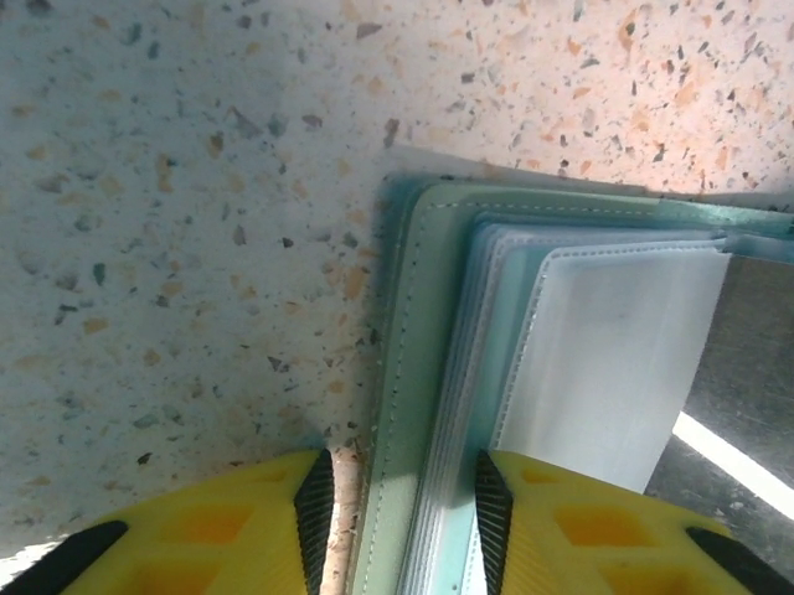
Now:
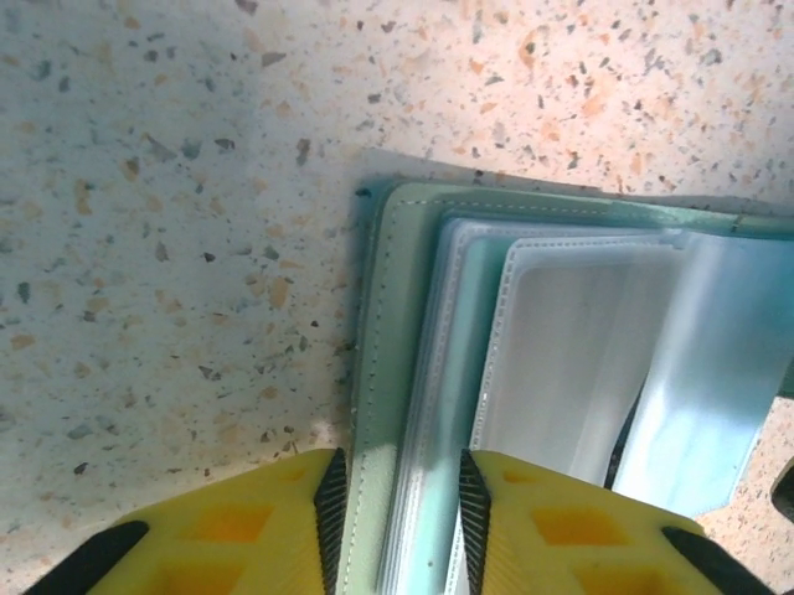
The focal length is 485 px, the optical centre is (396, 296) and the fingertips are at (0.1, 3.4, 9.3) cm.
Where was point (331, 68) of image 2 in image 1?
[427, 43]
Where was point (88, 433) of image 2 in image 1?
[154, 422]
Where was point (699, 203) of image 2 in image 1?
[779, 203]
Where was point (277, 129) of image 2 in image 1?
[366, 107]
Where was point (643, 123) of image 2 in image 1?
[733, 114]
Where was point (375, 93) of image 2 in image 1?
[469, 72]
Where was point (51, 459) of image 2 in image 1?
[116, 448]
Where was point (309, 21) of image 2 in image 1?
out of view
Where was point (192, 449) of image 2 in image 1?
[255, 442]
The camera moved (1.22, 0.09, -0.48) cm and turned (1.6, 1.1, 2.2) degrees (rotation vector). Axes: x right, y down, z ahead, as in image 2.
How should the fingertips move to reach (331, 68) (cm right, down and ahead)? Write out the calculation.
Match in image 1: (427, 43)
Lens distortion: small
With the camera's turn undone = (427, 43) rotated by (-1.6, -1.1, -2.2) degrees = (408, 59)
Parallax in x = 408 - 331 = 77 px
Pixels from centre = 408 - 396 = 12 px
Depth = (focal length * move right - pixels from centre * move ahead) / parallax = (485 * 1.22 - 12 * (-0.48)) / 77 = (591.7 - (-5.76)) / 77 = 597.46 / 77 = 7.8 cm
Right of the camera = (x - centre x) * depth / focal length = (331 - 396) * 7.8 / 485 = -1.0 cm
Down from the camera = (y - centre y) * depth / focal length = (68 - 296) * 7.8 / 485 = -3.7 cm
From the fingertips = (right, down, depth) - fingertips = (-1.0, -3.7, 7.8) - (0.1, 3.4, 9.3) = (-1.1, -7.1, -1.5) cm
Would closing now pinch that exact spot? no
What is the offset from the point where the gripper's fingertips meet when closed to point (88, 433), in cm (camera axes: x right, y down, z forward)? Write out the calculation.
Match in image 1: (154, 422)
Lens distortion: small
With the camera's turn undone = (154, 422) rotated by (-1.6, -1.1, -2.2) degrees = (146, 447)
Parallax in x = 146 - 88 = 58 px
Pixels from centre = 146 - 396 = -250 px
Depth = (focal length * move right - pixels from centre * move ahead) / parallax = (485 * 1.22 - (-250) * (-0.48)) / 58 = (591.7 - 120) / 58 = 471.7 / 58 = 8.1 cm
Right of the camera = (x - centre x) * depth / focal length = (88 - 396) * 8.1 / 485 = -5.1 cm
Down from the camera = (y - centre y) * depth / focal length = (433 - 296) * 8.1 / 485 = 2.3 cm
From the fingertips = (right, down, depth) - fingertips = (-5.1, 2.3, 8.1) - (0.1, 3.4, 9.3) = (-5.2, -1.1, -1.2) cm
Would closing now pinch that exact spot? no
